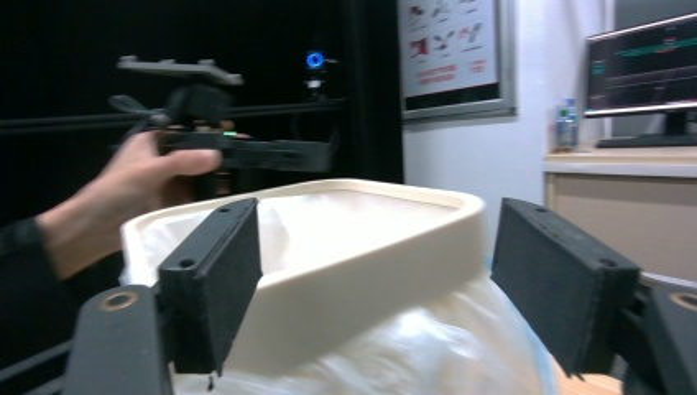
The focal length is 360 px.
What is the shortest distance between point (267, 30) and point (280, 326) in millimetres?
1507

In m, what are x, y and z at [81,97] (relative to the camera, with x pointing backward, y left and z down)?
(-1.077, 0.808, -0.302)

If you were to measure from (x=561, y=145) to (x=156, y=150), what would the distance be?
1511mm

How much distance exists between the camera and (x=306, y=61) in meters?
1.56

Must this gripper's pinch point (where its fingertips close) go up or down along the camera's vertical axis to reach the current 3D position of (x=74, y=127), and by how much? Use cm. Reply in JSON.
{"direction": "up", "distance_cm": 21.4}

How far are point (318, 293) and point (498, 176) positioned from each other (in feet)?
5.04

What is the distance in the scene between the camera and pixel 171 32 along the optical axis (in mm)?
1211

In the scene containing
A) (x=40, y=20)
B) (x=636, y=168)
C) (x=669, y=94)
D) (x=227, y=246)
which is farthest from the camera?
(x=669, y=94)

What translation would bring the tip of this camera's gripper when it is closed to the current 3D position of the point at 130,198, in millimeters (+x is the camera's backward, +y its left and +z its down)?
(-173, 183, -6)

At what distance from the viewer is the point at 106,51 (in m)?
1.10

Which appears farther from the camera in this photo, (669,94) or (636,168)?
(669,94)

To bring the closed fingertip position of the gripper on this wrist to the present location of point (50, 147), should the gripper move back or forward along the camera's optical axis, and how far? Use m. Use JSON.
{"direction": "forward", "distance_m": 0.934}

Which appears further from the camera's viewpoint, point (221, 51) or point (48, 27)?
point (221, 51)

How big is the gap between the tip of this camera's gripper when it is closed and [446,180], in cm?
168.4

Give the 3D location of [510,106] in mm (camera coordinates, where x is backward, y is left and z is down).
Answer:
(-1418, -649, -363)

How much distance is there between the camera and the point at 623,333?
0.07 m

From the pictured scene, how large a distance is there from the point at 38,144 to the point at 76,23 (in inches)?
14.58

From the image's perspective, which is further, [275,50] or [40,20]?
[275,50]

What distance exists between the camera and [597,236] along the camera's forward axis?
1.32 metres

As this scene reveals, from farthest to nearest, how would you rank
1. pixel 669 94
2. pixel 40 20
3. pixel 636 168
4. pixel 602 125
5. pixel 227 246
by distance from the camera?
1. pixel 602 125
2. pixel 669 94
3. pixel 636 168
4. pixel 40 20
5. pixel 227 246

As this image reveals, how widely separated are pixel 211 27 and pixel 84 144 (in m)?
0.59

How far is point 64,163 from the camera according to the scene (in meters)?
1.07

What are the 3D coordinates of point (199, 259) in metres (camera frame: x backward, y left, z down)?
(-0.074, 0.031, 0.013)

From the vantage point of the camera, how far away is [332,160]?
173.2 centimetres

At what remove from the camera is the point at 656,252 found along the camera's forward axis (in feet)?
3.91

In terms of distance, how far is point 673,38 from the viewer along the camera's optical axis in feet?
4.34

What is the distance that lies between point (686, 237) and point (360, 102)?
1.24m
